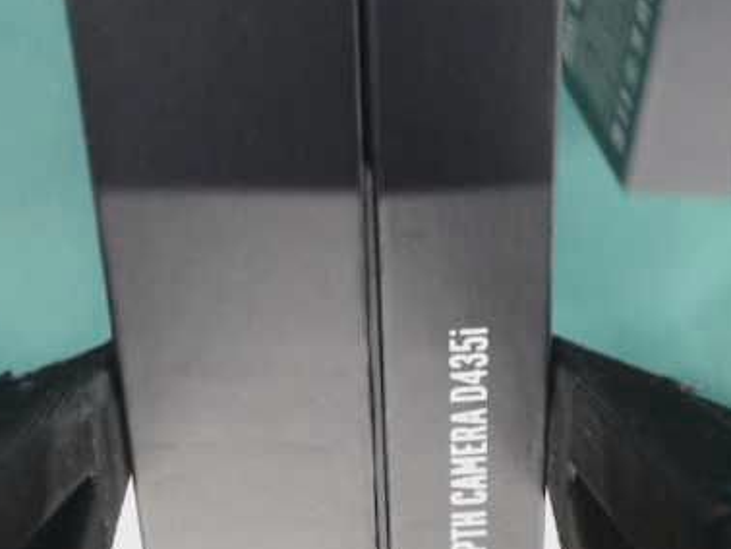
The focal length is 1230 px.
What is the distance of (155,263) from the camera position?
140mm

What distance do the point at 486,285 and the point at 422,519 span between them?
3.2cm

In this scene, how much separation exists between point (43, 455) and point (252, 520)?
3.5 cm

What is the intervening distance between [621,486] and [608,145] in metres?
0.237

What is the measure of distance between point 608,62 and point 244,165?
23.5 centimetres

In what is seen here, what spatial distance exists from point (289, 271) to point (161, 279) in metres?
0.015

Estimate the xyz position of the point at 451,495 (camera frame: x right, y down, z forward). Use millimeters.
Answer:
(11, 27, 152)

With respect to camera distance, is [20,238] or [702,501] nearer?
[702,501]

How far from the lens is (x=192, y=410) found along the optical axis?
5.79 inches

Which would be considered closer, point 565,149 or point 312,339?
point 312,339

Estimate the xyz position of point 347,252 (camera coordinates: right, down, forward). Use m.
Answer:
(-0.002, -0.003, 0.141)

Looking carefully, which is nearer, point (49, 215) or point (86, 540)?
point (86, 540)

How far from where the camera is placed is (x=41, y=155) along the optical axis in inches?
16.06

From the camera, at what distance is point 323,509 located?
0.152 meters

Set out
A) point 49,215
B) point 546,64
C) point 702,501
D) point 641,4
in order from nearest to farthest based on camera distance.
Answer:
1. point 702,501
2. point 546,64
3. point 641,4
4. point 49,215

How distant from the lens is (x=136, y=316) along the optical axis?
0.143 m

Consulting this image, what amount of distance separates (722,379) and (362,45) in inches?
14.70

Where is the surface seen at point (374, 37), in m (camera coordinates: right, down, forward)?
(0.001, -0.025, 0.132)

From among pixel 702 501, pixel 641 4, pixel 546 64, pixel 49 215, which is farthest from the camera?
pixel 49 215

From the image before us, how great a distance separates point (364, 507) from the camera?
0.499 ft

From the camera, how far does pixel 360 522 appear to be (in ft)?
0.501

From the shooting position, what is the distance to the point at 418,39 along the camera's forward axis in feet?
0.435

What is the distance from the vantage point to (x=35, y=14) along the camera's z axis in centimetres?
38.6
